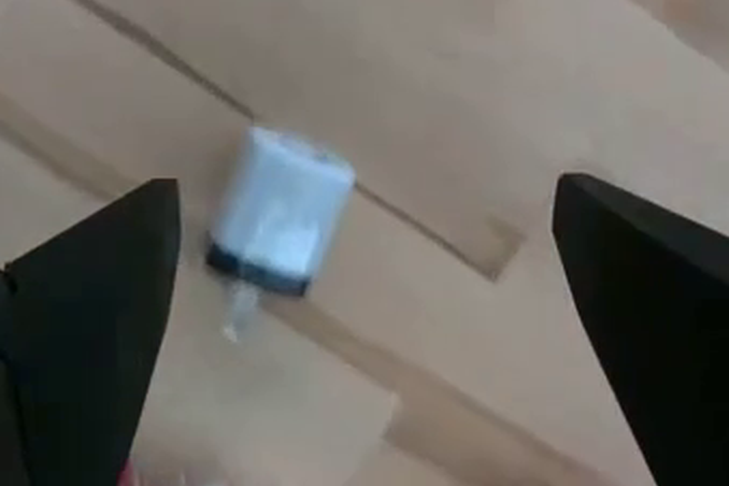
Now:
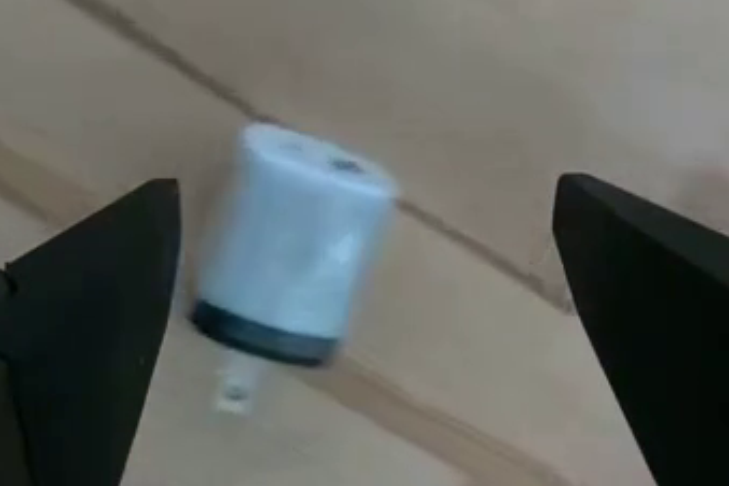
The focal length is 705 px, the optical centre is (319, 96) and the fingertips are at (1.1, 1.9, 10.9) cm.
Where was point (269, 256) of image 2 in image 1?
[265, 217]
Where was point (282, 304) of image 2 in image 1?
[272, 253]
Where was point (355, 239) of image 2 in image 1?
[326, 210]
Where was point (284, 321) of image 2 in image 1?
[273, 266]
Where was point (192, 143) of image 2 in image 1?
[206, 136]
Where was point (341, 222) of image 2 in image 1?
[317, 196]
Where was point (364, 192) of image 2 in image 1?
[334, 176]
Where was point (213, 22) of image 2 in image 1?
[226, 49]
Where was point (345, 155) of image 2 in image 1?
[315, 149]
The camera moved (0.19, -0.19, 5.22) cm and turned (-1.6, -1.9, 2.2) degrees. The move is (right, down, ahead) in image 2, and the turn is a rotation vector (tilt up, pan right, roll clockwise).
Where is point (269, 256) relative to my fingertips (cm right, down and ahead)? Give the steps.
Same point in image 1: (265, 217)
Lens distortion: small
Corrected for the turn = (265, 217) rotated by (1.6, 1.9, -2.2) degrees = (293, 198)
Shift in y = 198 − 256 = -58 px
Pixels from centre = 198 − 96 = 102 px
Depth = (focal length × move down − pixels from centre × move ahead) ÷ shift = (705 × (-0.19) − 102 × 5.22) ÷ (-58) = (-133.95 − 532.44) ÷ (-58) = -666.39 ÷ (-58) = 11.5 cm
Right of the camera = (x − centre x) × depth ÷ focal length = (269 − 319) × 11.5 ÷ 705 = -0.8 cm
Down from the camera = (y − centre y) × depth ÷ focal length = (256 − 96) × 11.5 ÷ 705 = 2.6 cm
Offset = (right, down, depth) − fingertips = (-0.8, 2.6, 11.5) − (1.1, 1.9, 10.9) = (-1.9, 0.7, 0.6) cm
Between the fingers? yes
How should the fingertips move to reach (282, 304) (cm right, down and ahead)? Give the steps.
Same point in image 1: (272, 253)
Lens distortion: small
Corrected for the turn = (272, 253) rotated by (1.6, 1.9, -2.2) degrees = (301, 233)
Shift in y = 233 − 304 = -71 px
Pixels from centre = 233 − 96 = 137 px
Depth = (focal length × move down − pixels from centre × move ahead) ÷ shift = (705 × (-0.19) − 137 × 5.22) ÷ (-71) = (-133.95 − 715.14) ÷ (-71) = -849.09 ÷ (-71) = 12.0 cm
Right of the camera = (x − centre x) × depth ÷ focal length = (282 − 319) × 12.0 ÷ 705 = -0.6 cm
Down from the camera = (y − centre y) × depth ÷ focal length = (304 − 96) × 12.0 ÷ 705 = 3.5 cm
Offset = (right, down, depth) − fingertips = (-0.6, 3.5, 12.0) − (1.1, 1.9, 10.9) = (-1.7, 1.6, 1.1) cm
Between the fingers? no
